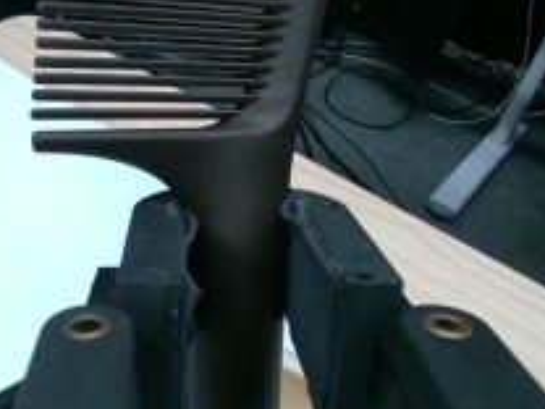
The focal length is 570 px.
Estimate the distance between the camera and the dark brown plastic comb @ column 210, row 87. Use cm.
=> 9.6 centimeters.
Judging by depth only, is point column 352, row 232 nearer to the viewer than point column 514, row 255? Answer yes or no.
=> Yes.
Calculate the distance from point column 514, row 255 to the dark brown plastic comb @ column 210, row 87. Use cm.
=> 137.6 centimeters.
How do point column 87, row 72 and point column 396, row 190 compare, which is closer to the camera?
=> Point column 87, row 72.
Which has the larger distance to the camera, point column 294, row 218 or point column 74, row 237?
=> Point column 74, row 237.
